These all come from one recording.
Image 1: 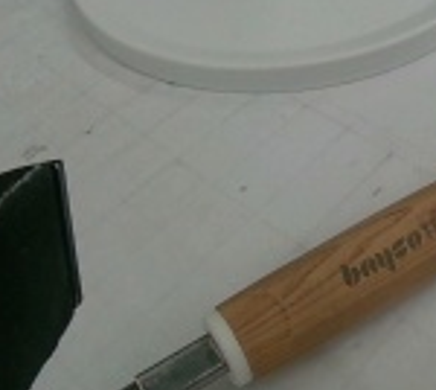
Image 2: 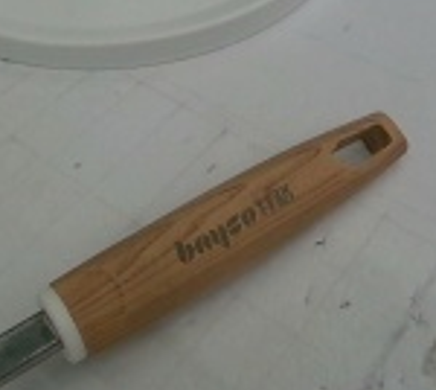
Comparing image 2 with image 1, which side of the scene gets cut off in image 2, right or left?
Left.
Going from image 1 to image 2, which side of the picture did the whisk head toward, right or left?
Left.
